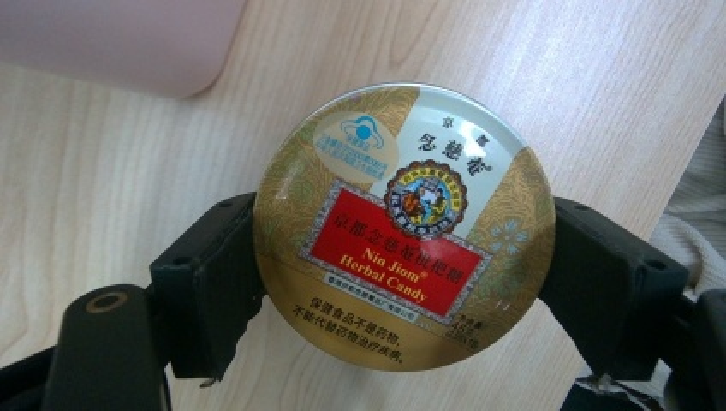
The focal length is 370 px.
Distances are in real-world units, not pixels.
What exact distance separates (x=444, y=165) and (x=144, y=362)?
63 millimetres

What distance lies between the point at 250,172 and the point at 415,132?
9.9 cm

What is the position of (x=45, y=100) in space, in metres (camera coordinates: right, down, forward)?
(-0.137, -0.046, 0.158)

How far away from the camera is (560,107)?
148 mm

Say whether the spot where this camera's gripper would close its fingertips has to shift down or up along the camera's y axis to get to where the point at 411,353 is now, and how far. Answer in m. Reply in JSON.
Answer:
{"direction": "down", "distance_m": 0.029}

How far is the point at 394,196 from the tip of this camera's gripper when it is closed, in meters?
0.034

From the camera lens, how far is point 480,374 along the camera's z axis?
16.6cm

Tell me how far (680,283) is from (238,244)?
8.4cm

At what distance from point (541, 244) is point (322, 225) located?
0.050 m

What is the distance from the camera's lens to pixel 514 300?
8.8cm

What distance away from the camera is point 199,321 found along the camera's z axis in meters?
0.066

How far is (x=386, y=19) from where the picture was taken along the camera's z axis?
0.147m

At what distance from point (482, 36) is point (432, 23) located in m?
0.020

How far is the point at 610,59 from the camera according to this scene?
0.145 metres

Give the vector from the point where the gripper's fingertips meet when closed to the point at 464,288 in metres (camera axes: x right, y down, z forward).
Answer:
(0.014, 0.012, -0.026)

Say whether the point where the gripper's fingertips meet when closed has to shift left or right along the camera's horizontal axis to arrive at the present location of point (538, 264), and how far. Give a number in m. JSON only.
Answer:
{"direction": "right", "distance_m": 0.031}

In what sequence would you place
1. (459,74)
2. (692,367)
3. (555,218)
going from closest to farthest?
(692,367)
(555,218)
(459,74)

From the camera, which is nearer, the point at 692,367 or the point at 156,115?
the point at 692,367

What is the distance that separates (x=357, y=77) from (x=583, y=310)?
0.376ft

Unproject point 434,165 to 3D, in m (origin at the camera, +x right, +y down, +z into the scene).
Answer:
(0.015, -0.009, 0.080)

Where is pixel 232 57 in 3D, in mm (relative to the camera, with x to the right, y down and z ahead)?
(-54, -61, 152)

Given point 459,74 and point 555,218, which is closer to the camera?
point 555,218

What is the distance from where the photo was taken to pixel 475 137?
7.8cm

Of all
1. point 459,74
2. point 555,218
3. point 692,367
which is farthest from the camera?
point 459,74

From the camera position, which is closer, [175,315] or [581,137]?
[175,315]

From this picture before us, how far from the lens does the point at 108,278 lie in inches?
6.63

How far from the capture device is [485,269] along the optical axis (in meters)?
0.086
